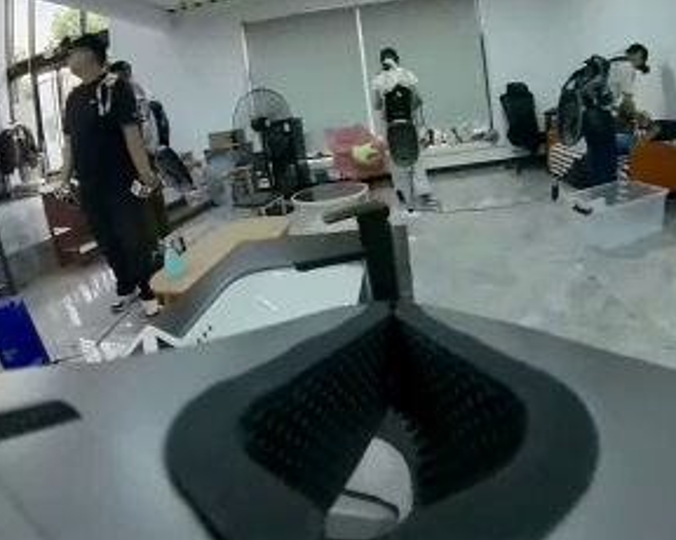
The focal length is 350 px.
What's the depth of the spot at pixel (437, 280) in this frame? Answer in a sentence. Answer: The spot at pixel (437, 280) lies at roughly 212 cm from the camera.
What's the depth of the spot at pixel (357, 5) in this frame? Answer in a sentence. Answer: The spot at pixel (357, 5) lies at roughly 367 cm from the camera.
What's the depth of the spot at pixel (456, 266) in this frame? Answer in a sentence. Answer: The spot at pixel (456, 266) lies at roughly 221 cm from the camera.
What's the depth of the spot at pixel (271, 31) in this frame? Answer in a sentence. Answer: The spot at pixel (271, 31) lies at roughly 401 cm from the camera.
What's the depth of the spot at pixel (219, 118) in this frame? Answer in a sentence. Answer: The spot at pixel (219, 118) lies at roughly 467 cm from the camera.
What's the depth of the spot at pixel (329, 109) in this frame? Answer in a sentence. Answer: The spot at pixel (329, 109) lies at roughly 444 cm from the camera.
